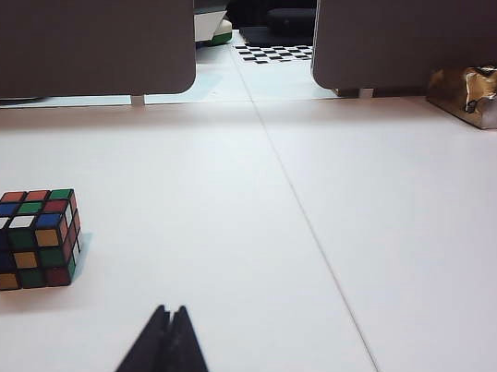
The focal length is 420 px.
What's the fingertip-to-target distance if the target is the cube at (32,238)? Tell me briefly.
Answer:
The cube at (32,238) is 0.252 m away.
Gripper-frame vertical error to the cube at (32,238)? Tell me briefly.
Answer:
Move the gripper 0.132 m down.
